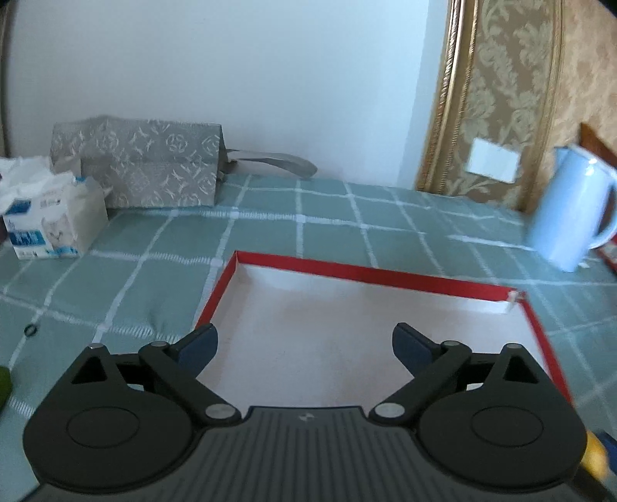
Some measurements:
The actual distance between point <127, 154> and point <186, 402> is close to 39.4 cm.
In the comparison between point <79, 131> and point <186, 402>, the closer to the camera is point <186, 402>.
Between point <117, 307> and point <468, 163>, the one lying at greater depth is point <468, 163>.
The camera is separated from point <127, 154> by 33.2 cm.
